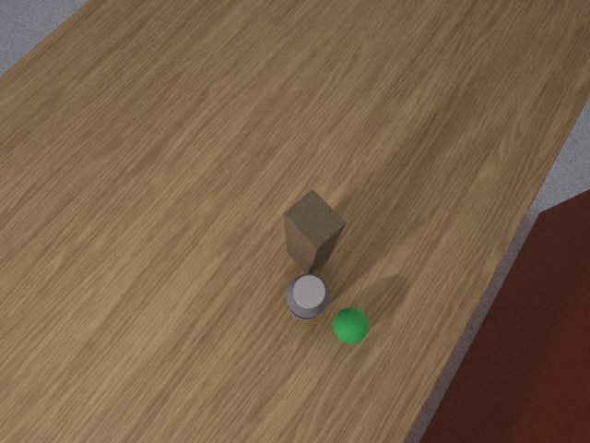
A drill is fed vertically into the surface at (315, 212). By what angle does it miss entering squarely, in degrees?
0 degrees.
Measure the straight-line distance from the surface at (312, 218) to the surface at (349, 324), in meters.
0.16 meters.
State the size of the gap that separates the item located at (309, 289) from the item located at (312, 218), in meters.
0.01 meters.
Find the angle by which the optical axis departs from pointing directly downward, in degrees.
17 degrees.
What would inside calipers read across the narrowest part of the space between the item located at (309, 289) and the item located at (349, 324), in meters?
0.02 meters.
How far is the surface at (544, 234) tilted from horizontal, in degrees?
90 degrees.
